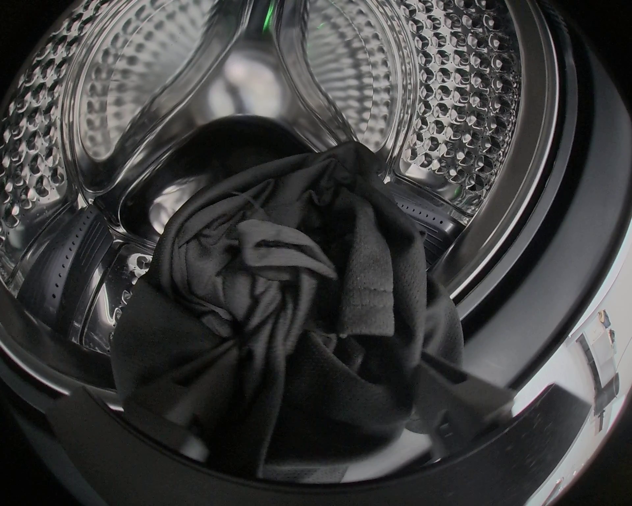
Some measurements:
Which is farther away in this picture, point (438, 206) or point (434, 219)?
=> I think point (438, 206).
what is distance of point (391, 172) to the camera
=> About 11.1 in.
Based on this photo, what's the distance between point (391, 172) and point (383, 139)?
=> They're about 2.4 in apart.
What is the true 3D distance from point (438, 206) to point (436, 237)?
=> Looks like 2.5 in.
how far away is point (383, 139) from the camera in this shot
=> Somewhere near 10.2 in.
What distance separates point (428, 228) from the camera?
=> About 7.4 in.
